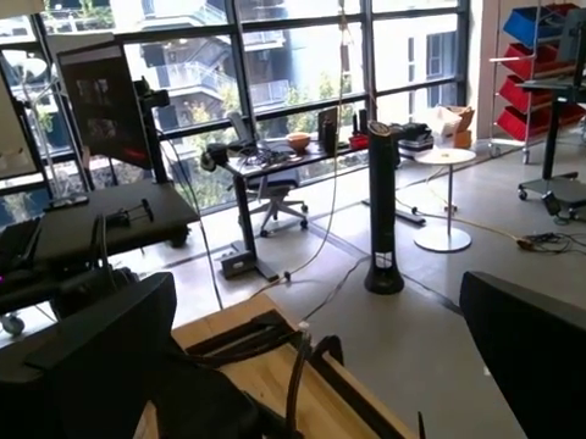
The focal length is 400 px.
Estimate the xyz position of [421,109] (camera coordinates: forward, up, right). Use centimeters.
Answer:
(504.5, 140.2, 163.3)

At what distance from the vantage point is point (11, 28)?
115.30 inches

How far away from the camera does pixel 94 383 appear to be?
69 mm

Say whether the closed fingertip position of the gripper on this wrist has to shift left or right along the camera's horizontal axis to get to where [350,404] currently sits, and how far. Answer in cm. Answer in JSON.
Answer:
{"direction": "right", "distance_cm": 8.9}

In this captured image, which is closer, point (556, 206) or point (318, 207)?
point (556, 206)

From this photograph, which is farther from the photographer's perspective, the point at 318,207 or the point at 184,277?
the point at 318,207

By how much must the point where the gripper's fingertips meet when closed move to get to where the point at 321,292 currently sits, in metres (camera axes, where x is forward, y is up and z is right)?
(2.458, -0.450, 0.177)

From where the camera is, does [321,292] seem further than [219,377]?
Yes

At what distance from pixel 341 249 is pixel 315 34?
2440 millimetres

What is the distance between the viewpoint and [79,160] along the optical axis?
9.986 ft

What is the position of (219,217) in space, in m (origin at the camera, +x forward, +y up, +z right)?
(3.871, 0.018, -0.722)

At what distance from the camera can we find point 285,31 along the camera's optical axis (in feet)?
13.103

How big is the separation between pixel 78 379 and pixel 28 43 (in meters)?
3.769

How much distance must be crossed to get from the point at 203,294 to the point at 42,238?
158.8 centimetres

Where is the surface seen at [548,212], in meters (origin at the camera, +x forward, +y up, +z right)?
(3.155, 0.054, 2.030)

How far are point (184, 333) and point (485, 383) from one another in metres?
1.448

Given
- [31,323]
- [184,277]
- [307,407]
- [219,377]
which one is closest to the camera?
[219,377]

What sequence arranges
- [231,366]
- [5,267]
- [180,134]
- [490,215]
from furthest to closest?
[180,134], [490,215], [5,267], [231,366]

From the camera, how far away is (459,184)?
157.97 inches

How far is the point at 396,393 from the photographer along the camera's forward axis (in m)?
1.747

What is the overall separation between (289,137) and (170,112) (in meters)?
1.436

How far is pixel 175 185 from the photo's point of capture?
1548 millimetres

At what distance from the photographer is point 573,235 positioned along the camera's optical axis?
2.807 m

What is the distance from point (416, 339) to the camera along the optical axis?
6.731 ft

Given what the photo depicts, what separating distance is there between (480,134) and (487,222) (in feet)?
7.604

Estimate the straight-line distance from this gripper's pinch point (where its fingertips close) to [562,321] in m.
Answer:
0.054

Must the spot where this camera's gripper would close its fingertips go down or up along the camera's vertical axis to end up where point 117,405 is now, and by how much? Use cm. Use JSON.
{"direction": "down", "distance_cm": 1.8}
